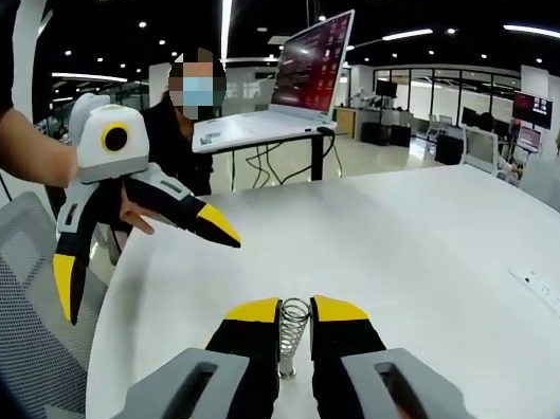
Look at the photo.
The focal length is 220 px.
Operator: Length of the straight line joining the spot at x=267, y=241 and the spot at x=114, y=163 (millimetres)? No need to be exact. Spell it out.
Robot: Two hundred thirty-eight millimetres
Operator: Length of the straight line joining the spot at x=360, y=192 and the spot at x=430, y=88 (millimetres)? No need to be exact. Spell it out.
Robot: Six thousand thirty-eight millimetres
Operator: Length of the straight line joining the spot at x=217, y=251 and the spot at x=357, y=51 (millimetres)? No need to be exact. Spell it out.
Robot: Six thousand two hundred forty-one millimetres
Operator: distance camera the spot at x=267, y=241
In millimetres, please. No need to be exact. Spell it out.
Robot: Three hundred thirty-seven millimetres
Operator: Which is closer to the camera if you compare the spot at x=360, y=192 and the spot at x=430, y=88?
Robot: The spot at x=360, y=192
Operator: How far back from the lens is the spot at x=217, y=251 (millimetres)? No need to be exact. Spell it out.
Robot: Three hundred eighteen millimetres
Operator: Can you tell if the spot at x=114, y=163 is closer to the camera than the spot at x=357, y=51? (yes/no)
Robot: Yes
